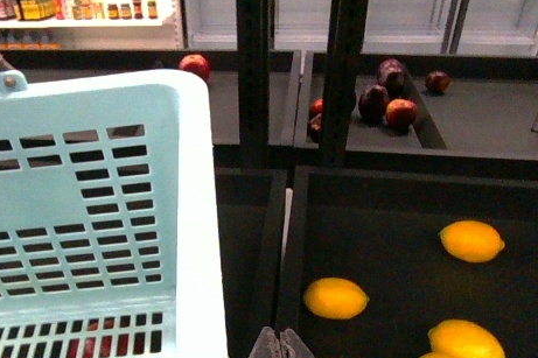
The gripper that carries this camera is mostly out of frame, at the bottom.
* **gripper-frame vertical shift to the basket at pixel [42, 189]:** Down: 6.4 cm
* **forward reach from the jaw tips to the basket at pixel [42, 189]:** 22.8 cm
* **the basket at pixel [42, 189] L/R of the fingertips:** Left
